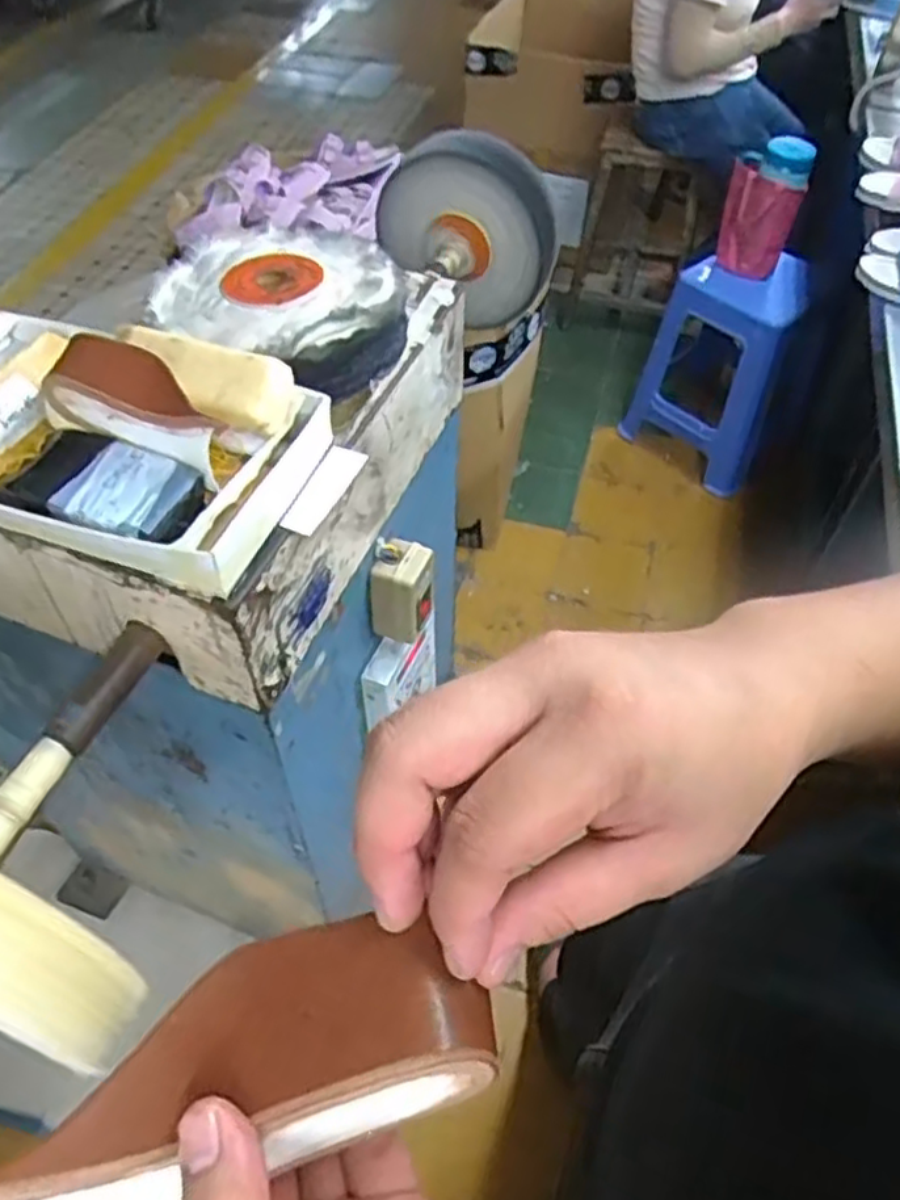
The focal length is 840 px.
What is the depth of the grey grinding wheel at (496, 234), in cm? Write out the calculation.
Edges: (402, 157), (545, 293)
True size ≈ 24.6 cm
Apparent size = √((545 − 402)² + (293 − 157)²) = 197 px
Depth = focal length × true size / apparent size = 840 × 24.6 / 197 = 104.9 cm
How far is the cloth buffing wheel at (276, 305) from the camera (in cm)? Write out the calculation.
Edges: (170, 265), (398, 360)
True size ≈ 22.3 cm
Apparent size = √((398 − 170)² + (360 − 265)²) = 247 px
Depth = focal length × true size / apparent size = 840 × 22.3 / 247 = 75.8 cm
